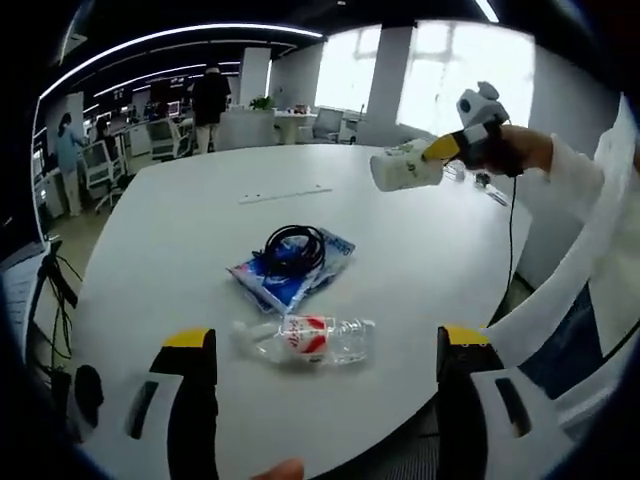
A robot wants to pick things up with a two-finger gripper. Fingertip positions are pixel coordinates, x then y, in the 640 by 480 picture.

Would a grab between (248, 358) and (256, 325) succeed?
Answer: No

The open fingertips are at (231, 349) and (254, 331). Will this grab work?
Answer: Yes

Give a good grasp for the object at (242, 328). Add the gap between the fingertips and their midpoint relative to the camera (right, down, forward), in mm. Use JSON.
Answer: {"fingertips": [[228, 345], [257, 334]], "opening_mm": 43, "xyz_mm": [-108, 132, 234]}

